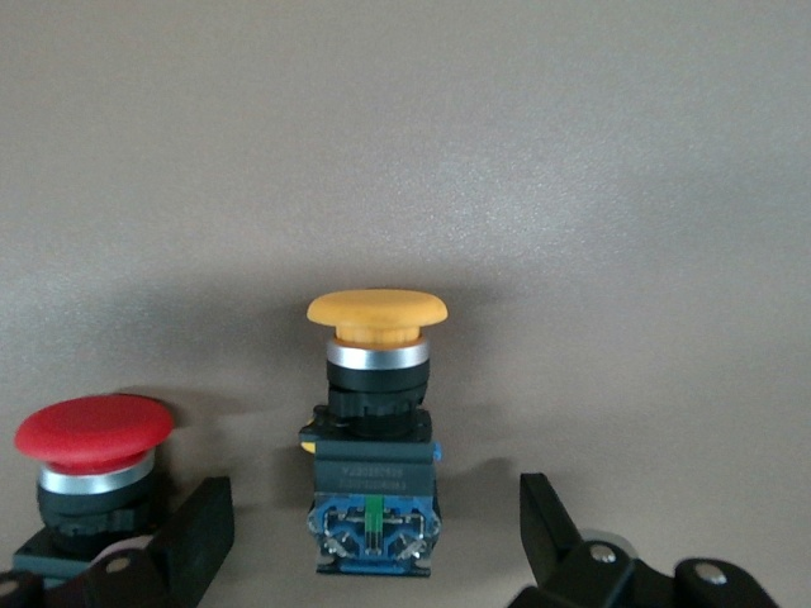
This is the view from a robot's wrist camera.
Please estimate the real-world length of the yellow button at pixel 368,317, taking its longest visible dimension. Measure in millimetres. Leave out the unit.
38
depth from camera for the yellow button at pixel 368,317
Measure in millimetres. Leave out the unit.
133
